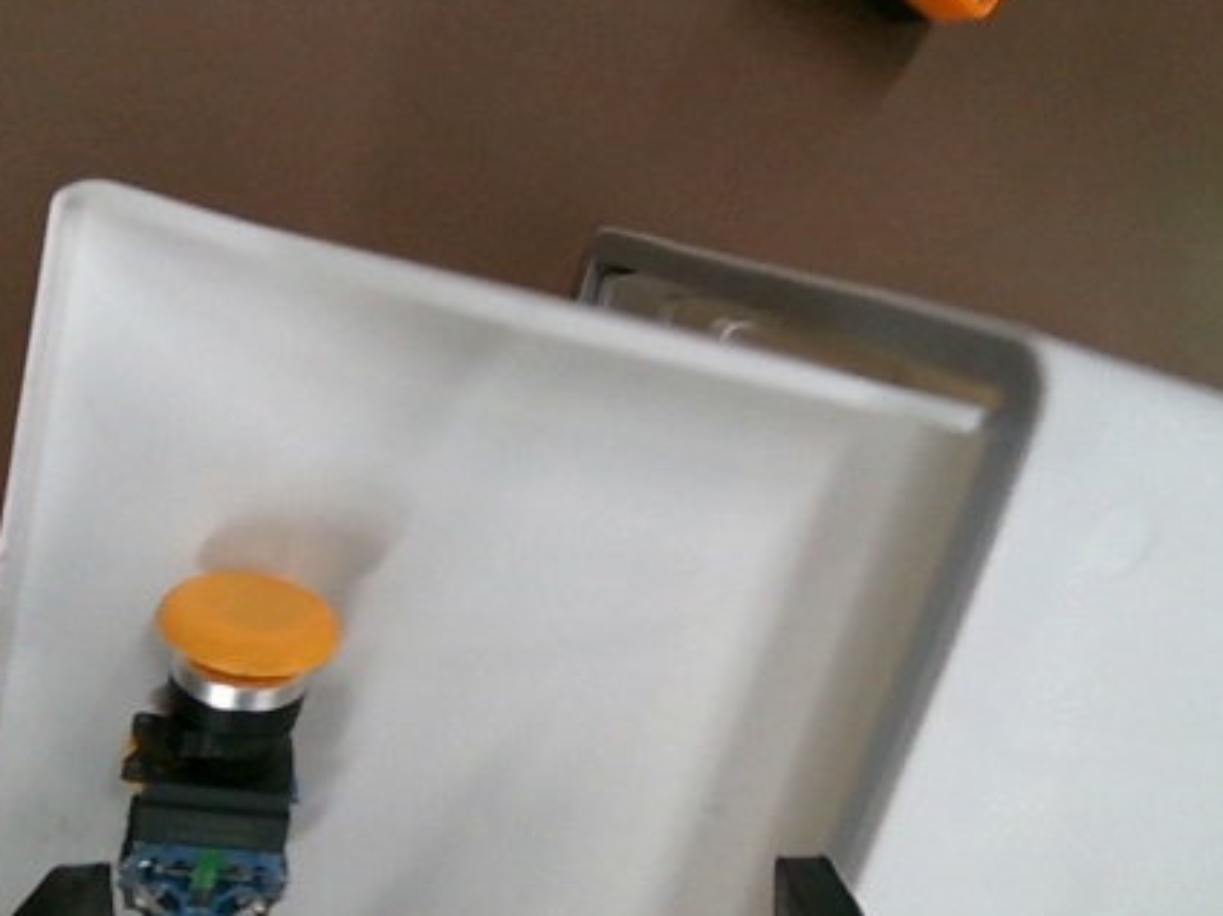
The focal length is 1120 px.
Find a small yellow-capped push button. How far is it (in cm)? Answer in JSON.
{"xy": [252, 628], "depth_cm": 24.3}
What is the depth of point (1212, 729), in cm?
25.5
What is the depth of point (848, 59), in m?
0.472
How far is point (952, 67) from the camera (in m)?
0.483
